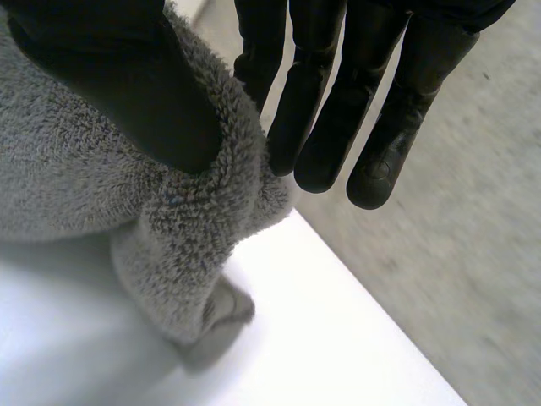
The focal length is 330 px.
The surface at (325,217) and the surface at (211,46): which of them is farther from the lens?
the surface at (211,46)
Camera distance of the surface at (468,252)?
0.591m
What distance separates the surface at (416,331) from the camera?
0.636m
